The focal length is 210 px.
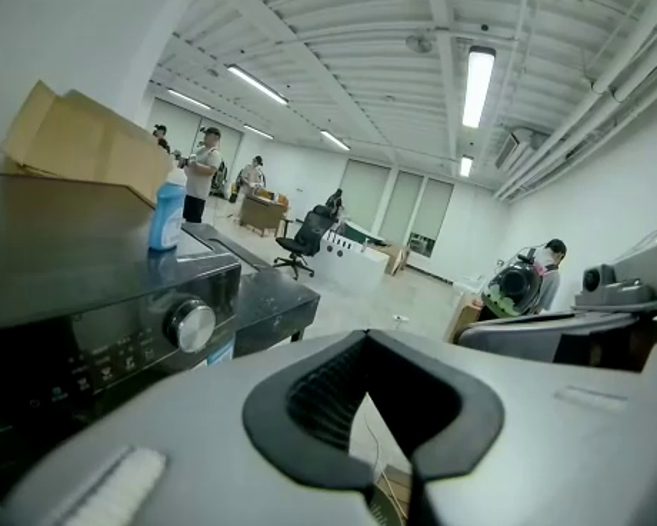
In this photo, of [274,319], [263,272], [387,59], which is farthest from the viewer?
[387,59]

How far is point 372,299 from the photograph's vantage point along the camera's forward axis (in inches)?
120.84

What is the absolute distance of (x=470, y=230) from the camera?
4.068 m

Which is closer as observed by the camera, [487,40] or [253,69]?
[487,40]

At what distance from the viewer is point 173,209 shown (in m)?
0.267

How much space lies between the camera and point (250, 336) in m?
0.649

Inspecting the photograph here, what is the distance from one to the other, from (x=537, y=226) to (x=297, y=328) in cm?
354.3

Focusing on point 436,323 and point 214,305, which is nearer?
point 214,305

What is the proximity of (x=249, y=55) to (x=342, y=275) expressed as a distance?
11.230ft

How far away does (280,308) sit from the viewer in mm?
755

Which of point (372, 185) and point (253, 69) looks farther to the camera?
point (372, 185)

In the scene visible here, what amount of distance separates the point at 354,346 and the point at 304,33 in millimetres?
2769

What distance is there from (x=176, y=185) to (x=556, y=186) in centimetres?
377.5

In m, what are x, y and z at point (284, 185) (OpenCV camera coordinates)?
(-1.090, -1.846, 5.005)

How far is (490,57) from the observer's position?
74.8 centimetres

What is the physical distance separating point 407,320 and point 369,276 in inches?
32.65

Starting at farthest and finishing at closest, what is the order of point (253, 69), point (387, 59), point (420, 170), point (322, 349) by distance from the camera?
point (420, 170) > point (253, 69) > point (387, 59) > point (322, 349)

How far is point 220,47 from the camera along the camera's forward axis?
6.486ft

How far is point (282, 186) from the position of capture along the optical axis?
503.4 centimetres

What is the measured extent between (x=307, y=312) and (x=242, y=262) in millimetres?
399

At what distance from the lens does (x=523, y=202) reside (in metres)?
3.036

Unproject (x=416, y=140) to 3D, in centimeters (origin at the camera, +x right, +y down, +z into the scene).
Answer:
(161.5, -229.5, 341.5)

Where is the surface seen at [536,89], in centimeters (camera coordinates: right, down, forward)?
(182.1, -151.3, 98.5)
